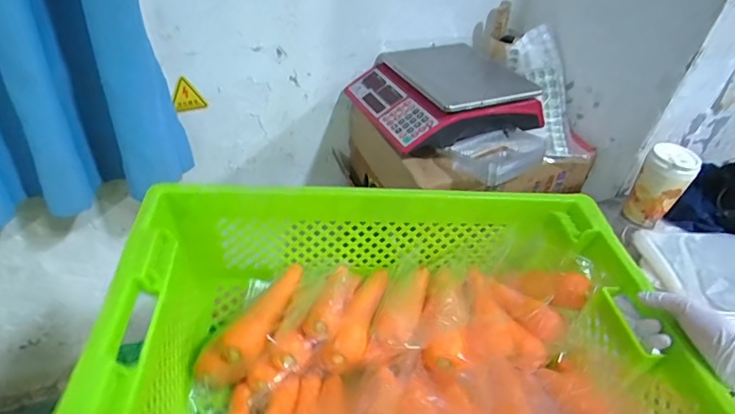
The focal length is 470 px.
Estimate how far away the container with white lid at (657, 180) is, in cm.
95.2
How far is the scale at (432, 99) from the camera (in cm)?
101.2
